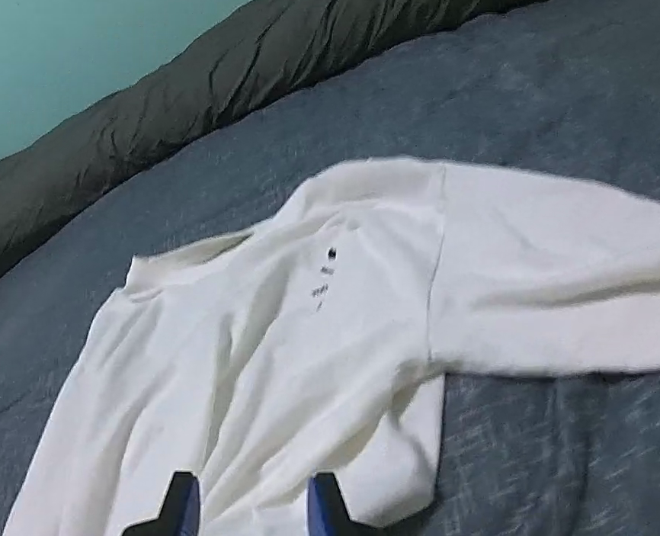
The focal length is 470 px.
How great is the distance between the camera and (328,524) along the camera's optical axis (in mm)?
92

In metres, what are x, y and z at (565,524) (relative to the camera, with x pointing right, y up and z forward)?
(0.100, -0.095, 0.154)

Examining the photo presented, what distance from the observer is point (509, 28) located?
69.6cm

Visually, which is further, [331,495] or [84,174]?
[84,174]

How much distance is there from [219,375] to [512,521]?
0.195 m

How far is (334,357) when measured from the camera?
265 mm

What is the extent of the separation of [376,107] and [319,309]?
41.1 cm

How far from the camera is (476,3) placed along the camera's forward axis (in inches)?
31.07

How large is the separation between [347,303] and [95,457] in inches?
8.15

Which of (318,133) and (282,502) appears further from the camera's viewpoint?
(318,133)

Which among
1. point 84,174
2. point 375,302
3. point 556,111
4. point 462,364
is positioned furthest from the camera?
point 84,174

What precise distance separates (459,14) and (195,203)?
0.626m

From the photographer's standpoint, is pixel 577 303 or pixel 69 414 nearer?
pixel 577 303

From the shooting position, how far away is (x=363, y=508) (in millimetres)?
180

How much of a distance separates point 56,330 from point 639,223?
2.109 ft

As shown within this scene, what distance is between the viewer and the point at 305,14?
0.829 m

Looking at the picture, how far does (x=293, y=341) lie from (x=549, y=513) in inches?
7.43

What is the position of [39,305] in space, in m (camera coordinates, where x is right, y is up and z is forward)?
(-0.468, -0.043, 0.662)

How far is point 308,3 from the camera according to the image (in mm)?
833

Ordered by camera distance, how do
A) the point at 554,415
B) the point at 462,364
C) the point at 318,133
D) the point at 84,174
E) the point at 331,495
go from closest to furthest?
the point at 331,495, the point at 554,415, the point at 462,364, the point at 318,133, the point at 84,174

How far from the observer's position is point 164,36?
1059 millimetres

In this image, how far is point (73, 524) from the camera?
0.243 metres

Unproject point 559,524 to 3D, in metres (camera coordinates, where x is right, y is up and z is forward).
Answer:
(0.098, -0.096, 0.155)
